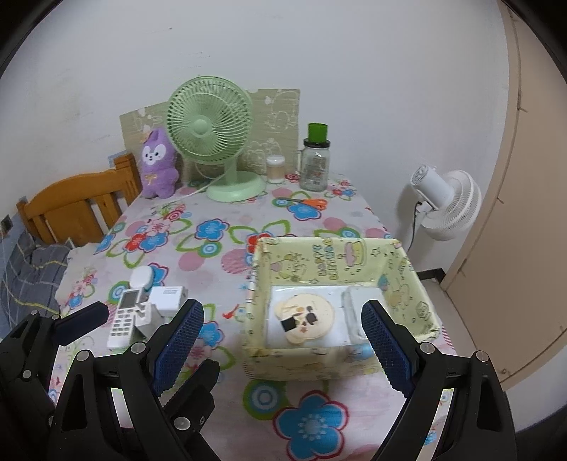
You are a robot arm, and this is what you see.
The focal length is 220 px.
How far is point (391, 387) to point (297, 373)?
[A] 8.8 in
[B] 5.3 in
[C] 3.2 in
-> [B] 5.3 in
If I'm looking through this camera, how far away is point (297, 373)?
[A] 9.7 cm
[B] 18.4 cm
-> [B] 18.4 cm
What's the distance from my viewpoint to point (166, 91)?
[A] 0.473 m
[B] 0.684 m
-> [A] 0.473 m
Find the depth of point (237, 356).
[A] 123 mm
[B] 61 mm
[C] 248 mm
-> [C] 248 mm
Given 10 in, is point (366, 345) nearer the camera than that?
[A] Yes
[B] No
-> [A] Yes
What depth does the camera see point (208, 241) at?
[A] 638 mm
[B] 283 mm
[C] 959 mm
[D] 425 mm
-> [D] 425 mm
